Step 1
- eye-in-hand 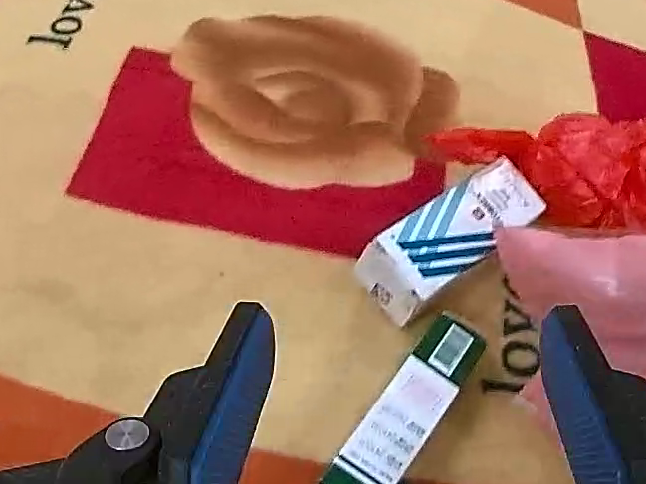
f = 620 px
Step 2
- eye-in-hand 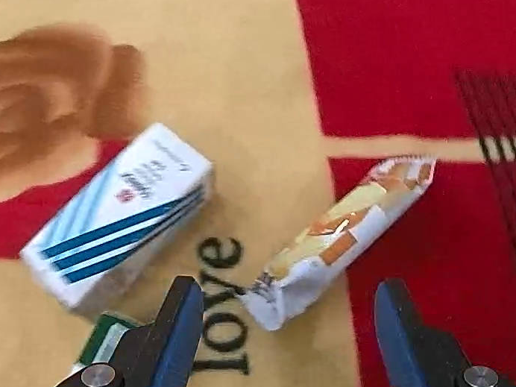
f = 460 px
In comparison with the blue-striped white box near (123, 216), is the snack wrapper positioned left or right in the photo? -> Right.
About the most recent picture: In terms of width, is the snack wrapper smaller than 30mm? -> Yes.
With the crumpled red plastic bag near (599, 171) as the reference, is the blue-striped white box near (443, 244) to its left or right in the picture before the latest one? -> Left.
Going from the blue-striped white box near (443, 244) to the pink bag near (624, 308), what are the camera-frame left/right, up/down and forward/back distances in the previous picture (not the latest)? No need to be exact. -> Right by 52mm, down by 16mm, back by 42mm.
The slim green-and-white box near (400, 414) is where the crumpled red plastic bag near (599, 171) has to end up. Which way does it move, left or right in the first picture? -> Left.
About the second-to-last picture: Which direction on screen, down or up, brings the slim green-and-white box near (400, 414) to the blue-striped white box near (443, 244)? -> Up.
